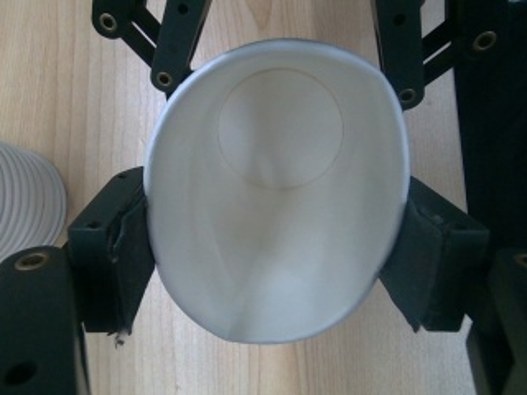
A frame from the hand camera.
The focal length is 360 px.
Operator: How far away does the white paper cup seen at 275,168 sit from the point where this was shot (centimetres)?
Robot: 12.5 centimeters.
Operator: What's the minimum gripper opening that fits around the white paper cup seen at 275,168 (centimetres)?
Robot: 6.4 centimeters.
